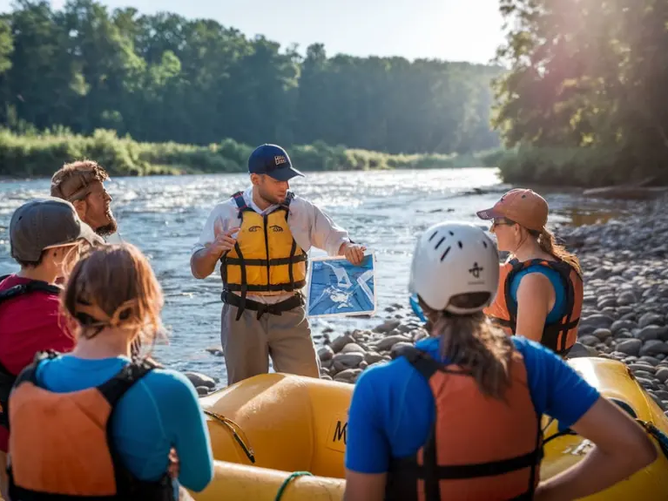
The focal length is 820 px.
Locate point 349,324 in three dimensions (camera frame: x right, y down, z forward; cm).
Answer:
(17, 81, 897)

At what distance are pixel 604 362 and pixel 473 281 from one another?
7.07ft

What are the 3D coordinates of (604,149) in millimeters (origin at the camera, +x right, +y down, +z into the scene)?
(9559, -3572, 29499)

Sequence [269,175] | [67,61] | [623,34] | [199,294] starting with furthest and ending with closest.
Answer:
[67,61], [623,34], [199,294], [269,175]

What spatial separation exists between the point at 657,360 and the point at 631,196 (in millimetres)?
19275

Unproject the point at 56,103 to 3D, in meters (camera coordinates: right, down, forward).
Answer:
(-23.77, -12.60, 68.97)

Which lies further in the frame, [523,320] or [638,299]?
[638,299]

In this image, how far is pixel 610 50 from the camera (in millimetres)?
26626

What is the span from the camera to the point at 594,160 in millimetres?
29813

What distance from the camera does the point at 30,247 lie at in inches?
96.9

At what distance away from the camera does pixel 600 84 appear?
29.2 m

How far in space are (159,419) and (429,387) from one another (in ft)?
1.93

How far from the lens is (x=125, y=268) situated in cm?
181

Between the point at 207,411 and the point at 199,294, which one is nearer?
the point at 207,411

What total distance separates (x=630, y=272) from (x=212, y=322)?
5.33 m

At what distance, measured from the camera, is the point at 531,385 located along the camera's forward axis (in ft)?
6.14

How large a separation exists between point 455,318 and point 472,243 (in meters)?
0.19

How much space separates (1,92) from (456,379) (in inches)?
2687

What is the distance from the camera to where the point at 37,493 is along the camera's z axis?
184cm

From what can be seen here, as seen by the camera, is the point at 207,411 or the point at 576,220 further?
the point at 576,220

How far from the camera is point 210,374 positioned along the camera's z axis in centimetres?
692

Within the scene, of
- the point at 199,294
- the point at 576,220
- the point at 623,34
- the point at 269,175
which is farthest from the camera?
the point at 623,34

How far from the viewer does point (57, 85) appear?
68.9 m
